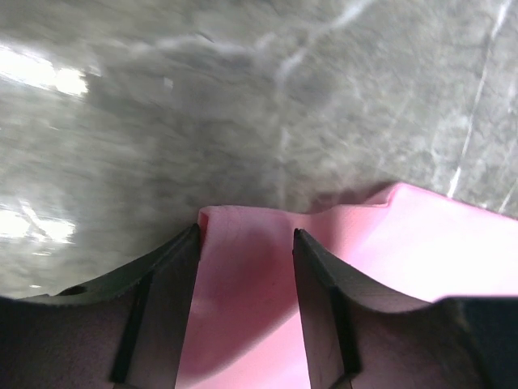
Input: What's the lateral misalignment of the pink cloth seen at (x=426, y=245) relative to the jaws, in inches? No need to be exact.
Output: 5in to the right
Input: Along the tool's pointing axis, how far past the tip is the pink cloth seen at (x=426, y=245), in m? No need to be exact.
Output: 0.03m
